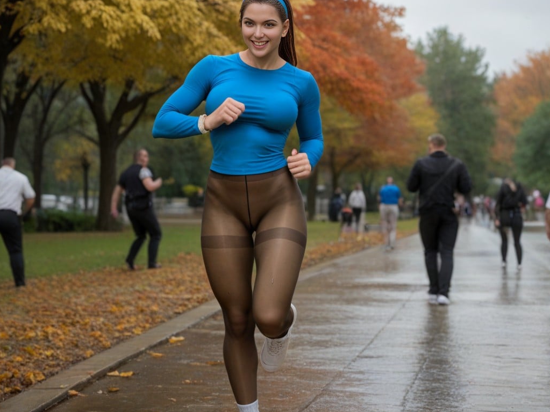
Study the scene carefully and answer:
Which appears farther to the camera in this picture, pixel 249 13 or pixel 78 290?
pixel 78 290

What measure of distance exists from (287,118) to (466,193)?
7448 mm

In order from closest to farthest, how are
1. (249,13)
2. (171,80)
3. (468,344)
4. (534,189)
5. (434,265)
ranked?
(249,13), (468,344), (434,265), (171,80), (534,189)

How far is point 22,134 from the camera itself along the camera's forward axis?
42603mm

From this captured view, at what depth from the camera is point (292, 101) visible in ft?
14.1

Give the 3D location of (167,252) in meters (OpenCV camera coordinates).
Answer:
(-2.33, 1.00, 20.62)

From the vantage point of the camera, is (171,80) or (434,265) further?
(171,80)

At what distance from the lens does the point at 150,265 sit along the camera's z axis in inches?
609

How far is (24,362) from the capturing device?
693 centimetres

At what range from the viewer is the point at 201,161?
181ft

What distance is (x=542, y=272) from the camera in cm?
1642

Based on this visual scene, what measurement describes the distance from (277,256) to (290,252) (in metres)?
0.07

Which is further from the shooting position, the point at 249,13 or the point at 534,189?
the point at 534,189

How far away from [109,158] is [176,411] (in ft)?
87.2

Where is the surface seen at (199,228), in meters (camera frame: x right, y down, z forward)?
(-2.84, 0.85, 35.75)

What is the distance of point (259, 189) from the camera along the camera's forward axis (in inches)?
168

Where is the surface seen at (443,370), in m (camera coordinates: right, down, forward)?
(1.21, 1.18, 6.82)

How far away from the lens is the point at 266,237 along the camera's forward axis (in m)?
4.26

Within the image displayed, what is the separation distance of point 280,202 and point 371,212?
230ft

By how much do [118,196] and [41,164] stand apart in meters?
23.8

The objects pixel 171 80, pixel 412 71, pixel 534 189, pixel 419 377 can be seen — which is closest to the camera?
pixel 419 377

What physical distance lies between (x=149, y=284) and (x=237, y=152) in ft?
29.1

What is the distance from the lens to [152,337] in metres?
8.25
